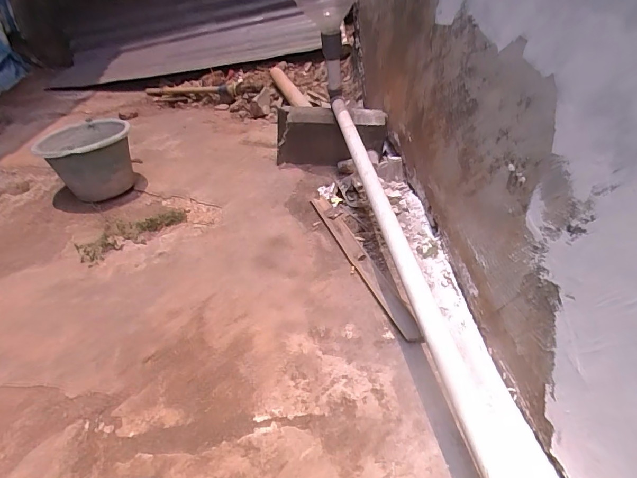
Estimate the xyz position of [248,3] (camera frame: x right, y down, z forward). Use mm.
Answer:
(-296, -1003, 1716)

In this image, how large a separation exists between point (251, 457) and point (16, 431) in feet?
1.347

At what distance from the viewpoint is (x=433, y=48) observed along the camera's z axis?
1060mm

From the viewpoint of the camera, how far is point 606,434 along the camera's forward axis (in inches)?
21.85

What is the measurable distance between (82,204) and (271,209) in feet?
1.835

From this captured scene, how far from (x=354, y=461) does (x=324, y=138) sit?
3.352 ft

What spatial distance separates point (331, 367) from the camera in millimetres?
827

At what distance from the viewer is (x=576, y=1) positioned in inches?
22.90

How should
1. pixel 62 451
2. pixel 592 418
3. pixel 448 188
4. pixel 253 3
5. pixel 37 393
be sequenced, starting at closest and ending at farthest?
1. pixel 592 418
2. pixel 62 451
3. pixel 37 393
4. pixel 448 188
5. pixel 253 3

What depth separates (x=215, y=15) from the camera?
67.07 inches

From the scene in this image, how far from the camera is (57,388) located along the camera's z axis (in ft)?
2.494

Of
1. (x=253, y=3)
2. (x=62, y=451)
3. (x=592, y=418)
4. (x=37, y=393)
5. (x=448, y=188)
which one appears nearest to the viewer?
(x=592, y=418)

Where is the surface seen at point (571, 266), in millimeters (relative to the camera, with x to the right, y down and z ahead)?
(382, 42, 610)

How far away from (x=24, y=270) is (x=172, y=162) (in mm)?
617

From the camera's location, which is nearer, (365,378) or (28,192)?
(365,378)

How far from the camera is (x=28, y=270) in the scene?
0.967m

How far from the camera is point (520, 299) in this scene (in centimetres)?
73.9

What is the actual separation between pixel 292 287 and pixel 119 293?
0.412 metres

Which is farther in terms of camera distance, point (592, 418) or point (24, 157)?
point (24, 157)

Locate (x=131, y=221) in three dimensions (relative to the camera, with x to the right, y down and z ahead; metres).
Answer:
(-0.539, -0.051, 1.161)

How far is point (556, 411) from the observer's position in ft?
2.132

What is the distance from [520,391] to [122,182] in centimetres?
118.2

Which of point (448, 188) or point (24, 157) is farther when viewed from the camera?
point (24, 157)
